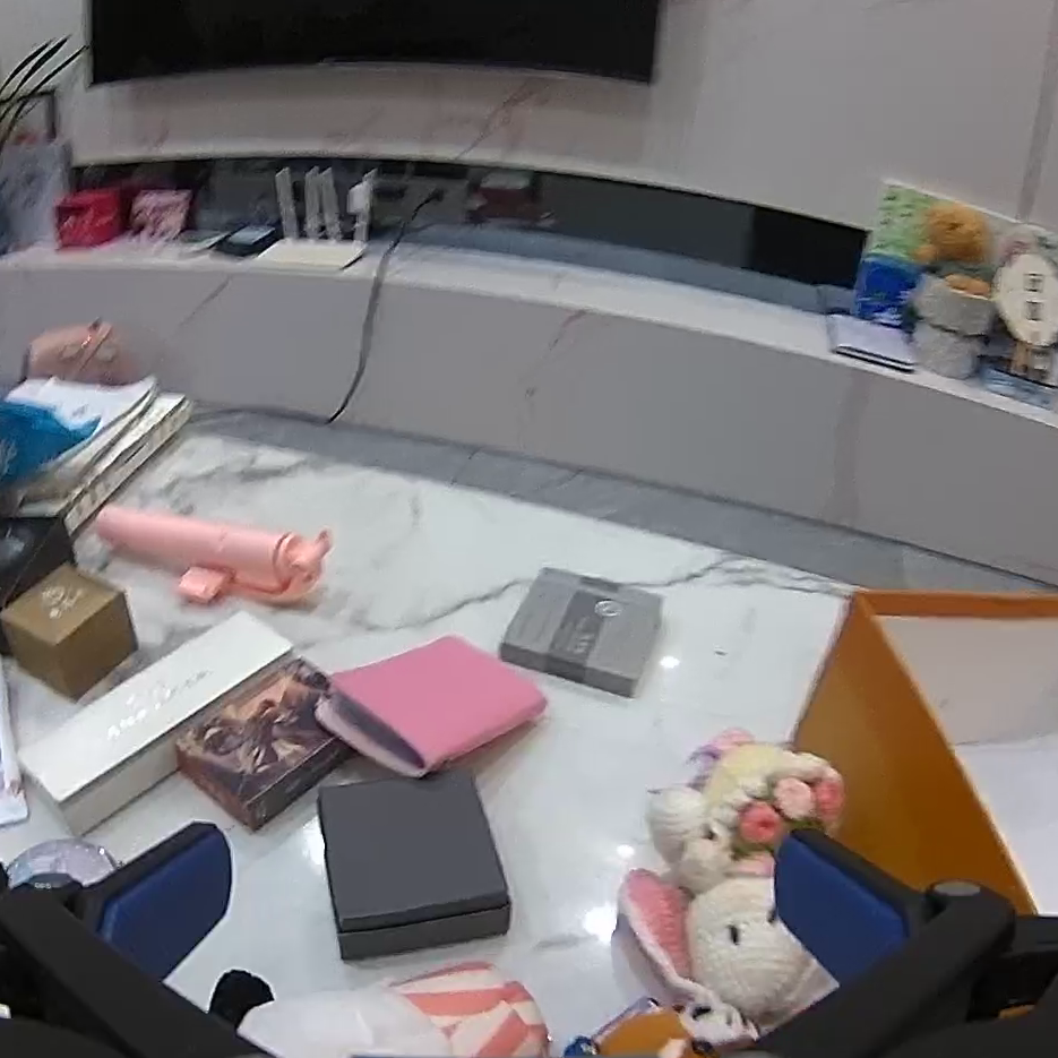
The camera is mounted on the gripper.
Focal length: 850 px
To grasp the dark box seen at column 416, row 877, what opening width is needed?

7.3 cm

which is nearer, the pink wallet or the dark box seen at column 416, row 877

The dark box

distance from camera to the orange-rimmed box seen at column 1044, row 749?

44.7 cm

